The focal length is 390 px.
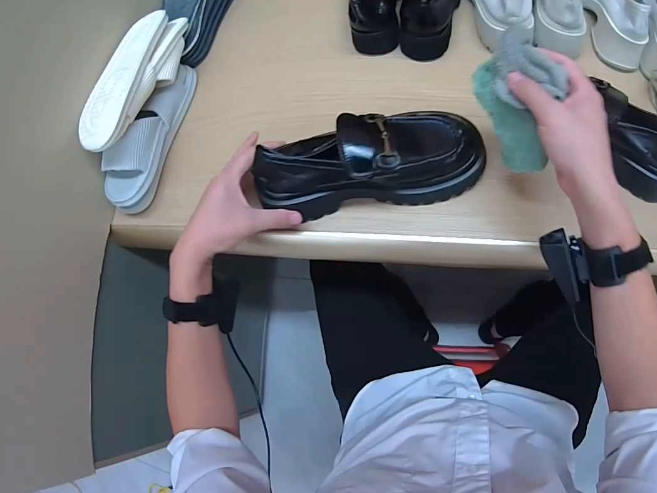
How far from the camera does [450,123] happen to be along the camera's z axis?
39.4 cm

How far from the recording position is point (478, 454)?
12.80 inches

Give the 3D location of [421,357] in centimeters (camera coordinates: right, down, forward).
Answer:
(18.3, 22.3, 73.7)

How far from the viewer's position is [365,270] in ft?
2.576

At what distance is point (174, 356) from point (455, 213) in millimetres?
361

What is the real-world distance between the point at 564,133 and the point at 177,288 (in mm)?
399

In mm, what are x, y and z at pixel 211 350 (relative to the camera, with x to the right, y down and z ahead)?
(-134, 115, 411)

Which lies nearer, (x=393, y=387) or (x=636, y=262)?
(x=636, y=262)

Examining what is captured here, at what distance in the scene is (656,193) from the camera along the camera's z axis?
0.354 meters

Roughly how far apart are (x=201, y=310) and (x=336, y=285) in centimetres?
35.6

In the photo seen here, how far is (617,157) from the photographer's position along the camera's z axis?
1.162ft

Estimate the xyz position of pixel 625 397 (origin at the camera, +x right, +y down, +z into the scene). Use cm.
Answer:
(26.6, 14.1, 25.6)

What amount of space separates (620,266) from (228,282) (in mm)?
419

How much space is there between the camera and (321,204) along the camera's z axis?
1.469ft

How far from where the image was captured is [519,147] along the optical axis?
0.343 meters

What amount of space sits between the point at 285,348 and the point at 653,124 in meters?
1.112

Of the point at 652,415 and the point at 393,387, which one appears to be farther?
the point at 393,387

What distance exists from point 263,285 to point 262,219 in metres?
0.824

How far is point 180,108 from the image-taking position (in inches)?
21.81

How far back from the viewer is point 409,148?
1.261ft
